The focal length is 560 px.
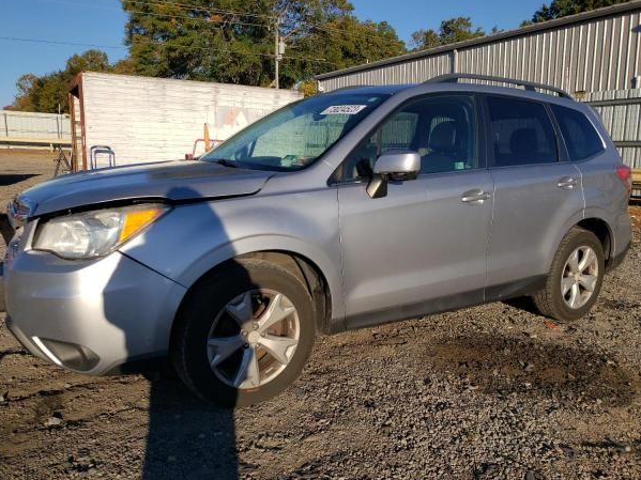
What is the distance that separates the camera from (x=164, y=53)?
3998 cm

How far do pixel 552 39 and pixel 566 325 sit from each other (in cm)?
1150

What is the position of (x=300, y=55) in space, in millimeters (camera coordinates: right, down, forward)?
(-1582, -14410, 43384)

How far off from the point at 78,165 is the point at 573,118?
43.1ft

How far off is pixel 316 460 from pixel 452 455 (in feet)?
2.06

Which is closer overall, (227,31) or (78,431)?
(78,431)

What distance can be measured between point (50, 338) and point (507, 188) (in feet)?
9.51

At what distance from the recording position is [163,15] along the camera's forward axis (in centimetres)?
4015

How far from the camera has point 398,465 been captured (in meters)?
2.48

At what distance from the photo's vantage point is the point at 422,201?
3372 mm

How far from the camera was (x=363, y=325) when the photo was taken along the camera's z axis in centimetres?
330

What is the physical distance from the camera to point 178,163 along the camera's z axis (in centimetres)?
389

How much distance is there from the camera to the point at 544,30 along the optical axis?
13840mm

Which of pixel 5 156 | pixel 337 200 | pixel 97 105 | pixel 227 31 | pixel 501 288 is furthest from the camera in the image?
pixel 227 31

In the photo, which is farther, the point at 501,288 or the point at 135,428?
the point at 501,288

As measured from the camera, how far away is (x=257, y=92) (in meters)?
15.9

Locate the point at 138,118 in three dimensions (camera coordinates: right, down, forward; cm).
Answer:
(-466, -313, 1429)

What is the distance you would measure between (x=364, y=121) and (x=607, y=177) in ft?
7.55

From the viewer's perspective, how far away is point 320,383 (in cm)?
330

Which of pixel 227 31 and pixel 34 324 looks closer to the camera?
pixel 34 324

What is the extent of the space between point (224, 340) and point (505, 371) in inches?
72.1

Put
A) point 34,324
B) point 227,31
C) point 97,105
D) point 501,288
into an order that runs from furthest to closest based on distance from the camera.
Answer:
point 227,31 → point 97,105 → point 501,288 → point 34,324

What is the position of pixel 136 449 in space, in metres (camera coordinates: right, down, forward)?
(-0.86, 0.98, 2.59)
